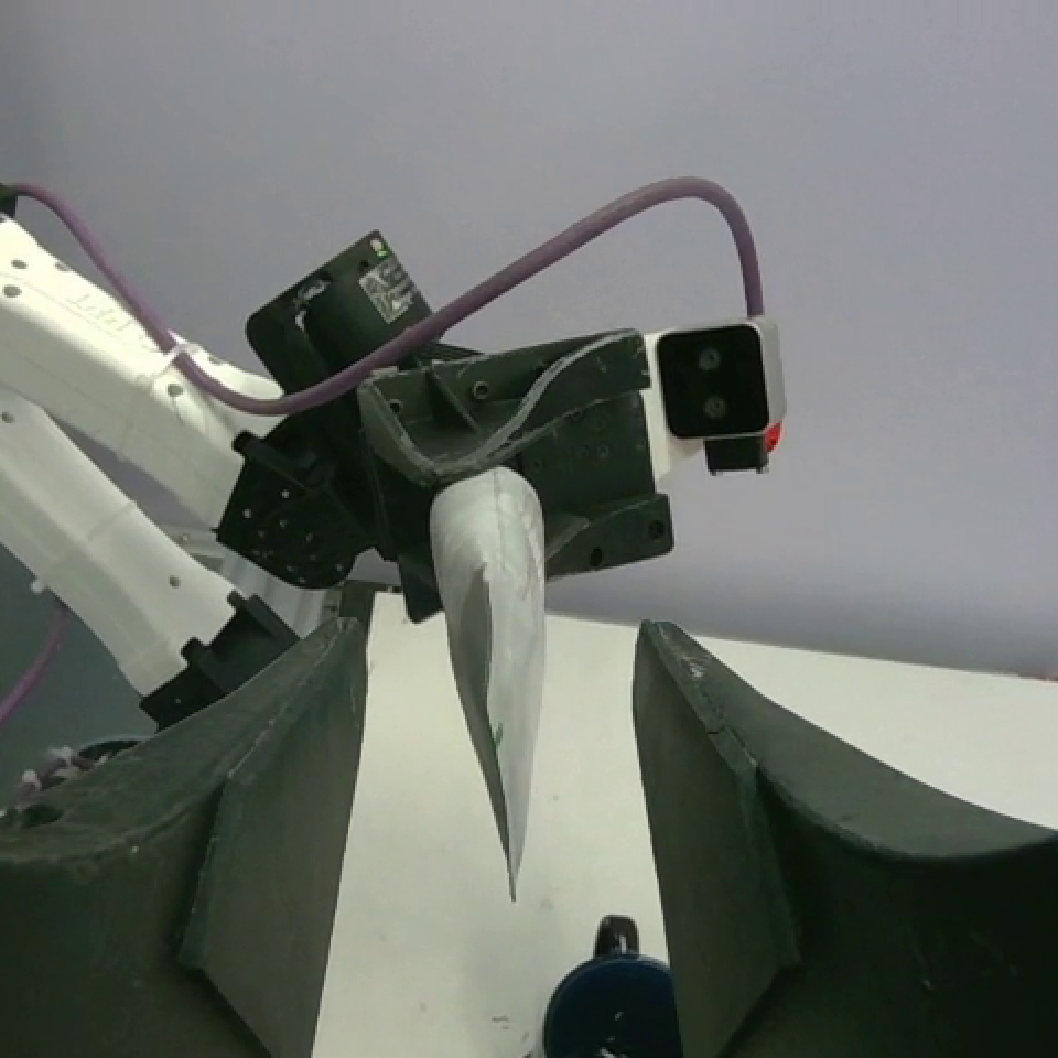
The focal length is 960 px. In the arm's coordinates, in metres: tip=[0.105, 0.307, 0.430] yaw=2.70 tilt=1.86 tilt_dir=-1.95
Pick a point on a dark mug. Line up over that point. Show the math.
Dark mug: at (611, 1015)
Going straight down, the gripper lands: below the image
Gap right in the image ≈ 0.121 m
Gap up in the image ≈ 0.153 m
Image right, in the arm's axes = (cos(yaw), sin(yaw)) = (cos(2.70), sin(2.70)) = (-0.904, 0.427)
Image up, in the arm's axes = (-sin(yaw), cos(yaw)) = (-0.427, -0.904)
Move = gap right × image right + gap up × image up = 0.121 × (-0.904, 0.427) + 0.153 × (-0.427, -0.904) = (-0.175, -0.087) m
Target = tip + move = (0.105, 0.307) + (-0.175, -0.087) = (-0.070, 0.220) m
Distance to move = √((-0.175)² + (-0.087)²) = 0.195 m
Lined up before the move (within 0.02 m)? 0.195 ≥ 0.02, so no
